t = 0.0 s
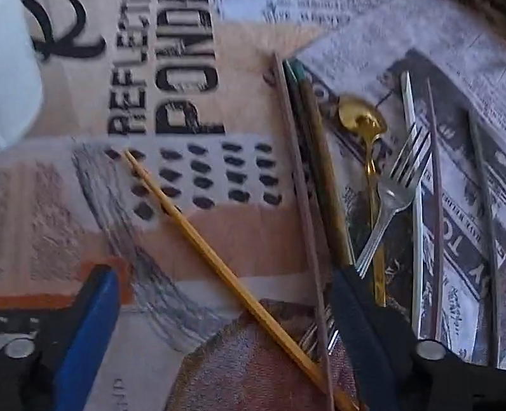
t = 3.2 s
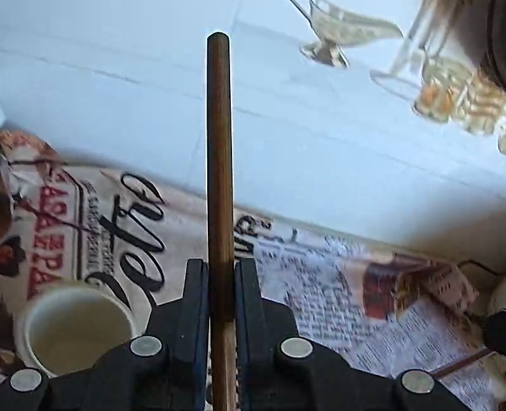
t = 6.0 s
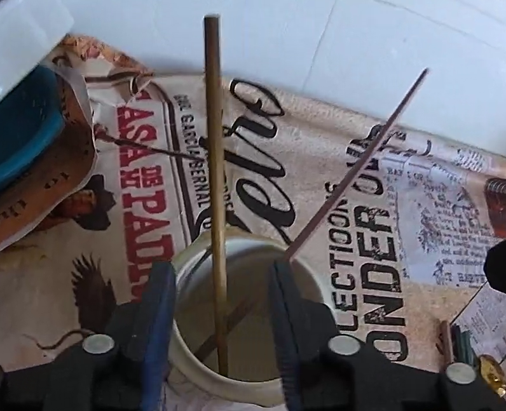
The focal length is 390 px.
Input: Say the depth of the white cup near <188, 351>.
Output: about 0.17 meters
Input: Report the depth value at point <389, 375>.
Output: about 0.07 meters
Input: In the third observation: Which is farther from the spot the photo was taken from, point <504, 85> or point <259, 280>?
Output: point <504, 85>
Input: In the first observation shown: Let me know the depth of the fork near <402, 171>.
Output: about 0.24 meters
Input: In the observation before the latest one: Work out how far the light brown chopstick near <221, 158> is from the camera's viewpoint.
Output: about 0.12 meters
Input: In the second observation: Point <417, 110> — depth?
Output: about 0.41 meters
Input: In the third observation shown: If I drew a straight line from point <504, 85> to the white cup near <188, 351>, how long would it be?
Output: about 0.41 meters
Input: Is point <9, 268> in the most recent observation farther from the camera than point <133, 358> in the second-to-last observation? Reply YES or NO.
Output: YES
